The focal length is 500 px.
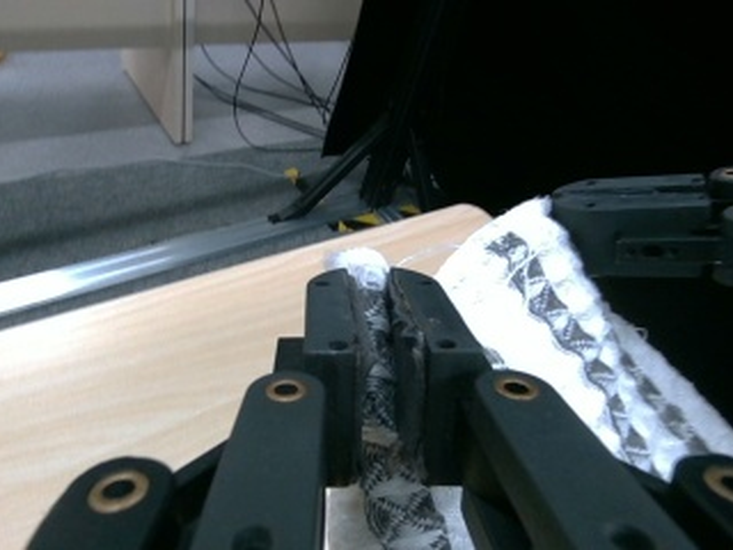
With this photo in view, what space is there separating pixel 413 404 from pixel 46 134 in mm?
1722

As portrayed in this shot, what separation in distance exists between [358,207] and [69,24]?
895mm

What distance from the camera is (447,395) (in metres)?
0.074

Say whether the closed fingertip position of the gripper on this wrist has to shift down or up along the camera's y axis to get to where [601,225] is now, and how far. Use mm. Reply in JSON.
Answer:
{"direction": "up", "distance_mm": 21}

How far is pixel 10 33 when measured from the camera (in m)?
1.116

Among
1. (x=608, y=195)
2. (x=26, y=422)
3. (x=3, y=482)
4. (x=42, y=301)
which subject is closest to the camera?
(x=608, y=195)

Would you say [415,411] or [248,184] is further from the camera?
[248,184]

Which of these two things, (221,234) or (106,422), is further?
(221,234)

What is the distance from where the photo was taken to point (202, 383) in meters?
0.340

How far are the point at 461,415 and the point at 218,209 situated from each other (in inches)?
55.36

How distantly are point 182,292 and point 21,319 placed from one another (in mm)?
849

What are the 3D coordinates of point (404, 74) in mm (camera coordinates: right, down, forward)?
(93, -503, 1251)

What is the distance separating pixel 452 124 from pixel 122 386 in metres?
1.153

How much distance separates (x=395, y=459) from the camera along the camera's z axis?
8.6 cm

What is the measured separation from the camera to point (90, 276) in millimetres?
1076

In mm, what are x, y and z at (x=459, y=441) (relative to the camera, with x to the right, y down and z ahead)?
(14, 24, 74)

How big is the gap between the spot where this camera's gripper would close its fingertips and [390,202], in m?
1.429

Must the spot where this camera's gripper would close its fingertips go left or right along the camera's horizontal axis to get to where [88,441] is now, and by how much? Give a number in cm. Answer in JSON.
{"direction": "left", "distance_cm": 17.4}

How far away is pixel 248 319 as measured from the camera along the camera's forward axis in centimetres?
38.9

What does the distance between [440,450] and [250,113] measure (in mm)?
1853

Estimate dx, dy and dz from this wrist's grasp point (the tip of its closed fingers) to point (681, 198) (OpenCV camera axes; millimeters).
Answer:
(89, -29, 37)

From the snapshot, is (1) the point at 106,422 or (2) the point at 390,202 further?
(2) the point at 390,202

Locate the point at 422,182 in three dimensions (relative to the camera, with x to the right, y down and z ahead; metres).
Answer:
(0.155, -0.261, 1.411)

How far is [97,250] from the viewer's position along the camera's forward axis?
117.8 cm

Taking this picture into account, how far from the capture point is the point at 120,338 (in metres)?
0.348

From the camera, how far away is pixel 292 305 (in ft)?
1.349

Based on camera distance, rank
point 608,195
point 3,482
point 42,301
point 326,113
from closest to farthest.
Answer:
1. point 608,195
2. point 3,482
3. point 42,301
4. point 326,113
